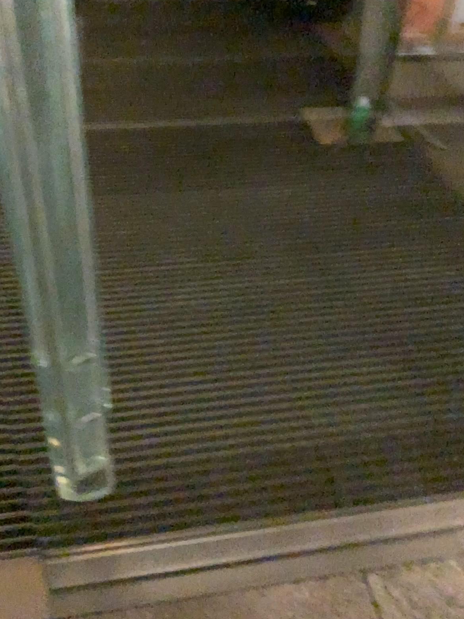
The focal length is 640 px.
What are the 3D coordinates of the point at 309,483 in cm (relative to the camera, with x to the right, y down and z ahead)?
(18, 41, 155)

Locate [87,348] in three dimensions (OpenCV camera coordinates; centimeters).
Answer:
(-22, 6, 97)

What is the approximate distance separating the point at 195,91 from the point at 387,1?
1101 millimetres

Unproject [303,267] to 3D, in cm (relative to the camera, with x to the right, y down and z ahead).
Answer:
(24, -14, 219)

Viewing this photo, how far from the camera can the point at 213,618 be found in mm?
1287

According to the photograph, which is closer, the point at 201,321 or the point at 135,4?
the point at 201,321

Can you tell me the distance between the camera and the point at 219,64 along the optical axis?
3629mm

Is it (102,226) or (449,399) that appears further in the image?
(102,226)

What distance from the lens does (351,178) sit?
2691mm

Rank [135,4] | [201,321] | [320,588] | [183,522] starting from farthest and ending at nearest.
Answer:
[135,4] > [201,321] > [183,522] > [320,588]

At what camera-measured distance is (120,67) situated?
139 inches

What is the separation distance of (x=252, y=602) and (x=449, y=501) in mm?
488

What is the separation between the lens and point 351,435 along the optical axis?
5.45 feet

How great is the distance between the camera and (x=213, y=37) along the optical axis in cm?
399

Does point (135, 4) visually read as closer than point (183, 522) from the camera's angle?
No

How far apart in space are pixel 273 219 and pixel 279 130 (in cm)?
79

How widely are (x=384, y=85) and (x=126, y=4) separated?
8.19ft

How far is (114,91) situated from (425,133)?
1569 millimetres

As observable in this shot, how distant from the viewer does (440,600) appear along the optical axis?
1.34 meters

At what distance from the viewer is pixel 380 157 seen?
2845mm

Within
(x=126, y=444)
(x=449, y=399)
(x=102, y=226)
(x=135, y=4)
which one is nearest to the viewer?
(x=126, y=444)

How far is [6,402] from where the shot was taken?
1662 millimetres

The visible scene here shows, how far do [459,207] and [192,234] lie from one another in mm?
1073
